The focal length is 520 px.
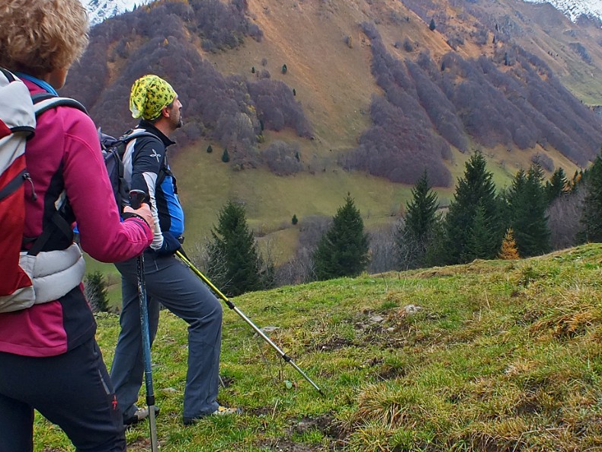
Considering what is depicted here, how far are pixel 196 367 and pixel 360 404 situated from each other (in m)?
1.82

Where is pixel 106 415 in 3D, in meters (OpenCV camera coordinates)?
(-1.10, 1.08, 3.04)

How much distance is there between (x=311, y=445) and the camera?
496cm

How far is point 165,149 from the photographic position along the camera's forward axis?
17.8 feet

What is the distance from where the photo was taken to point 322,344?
8.22 meters

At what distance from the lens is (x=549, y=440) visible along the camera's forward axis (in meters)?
3.77

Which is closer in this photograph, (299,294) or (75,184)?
(75,184)

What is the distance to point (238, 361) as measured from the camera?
7.91m

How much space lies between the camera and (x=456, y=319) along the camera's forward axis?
7610 millimetres

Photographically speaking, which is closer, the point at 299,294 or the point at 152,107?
the point at 152,107

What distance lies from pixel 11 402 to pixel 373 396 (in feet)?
11.4

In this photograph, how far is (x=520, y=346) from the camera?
5776 millimetres

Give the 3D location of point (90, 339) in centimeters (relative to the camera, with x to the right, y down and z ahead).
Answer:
(-113, 63, 293)

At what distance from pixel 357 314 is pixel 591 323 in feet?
15.3

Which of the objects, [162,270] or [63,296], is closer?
[63,296]

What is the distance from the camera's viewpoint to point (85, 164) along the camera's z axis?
2.83 meters

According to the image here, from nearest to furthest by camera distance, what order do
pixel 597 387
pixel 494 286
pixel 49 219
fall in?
1. pixel 49 219
2. pixel 597 387
3. pixel 494 286

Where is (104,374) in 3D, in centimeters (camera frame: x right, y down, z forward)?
(-112, 86, 309)

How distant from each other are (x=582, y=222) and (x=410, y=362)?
62.3 meters

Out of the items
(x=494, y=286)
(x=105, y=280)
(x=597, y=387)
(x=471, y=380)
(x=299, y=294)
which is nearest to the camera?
(x=597, y=387)

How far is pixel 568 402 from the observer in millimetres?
4201

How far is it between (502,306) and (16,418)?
6436mm

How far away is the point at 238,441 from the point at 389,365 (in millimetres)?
2208
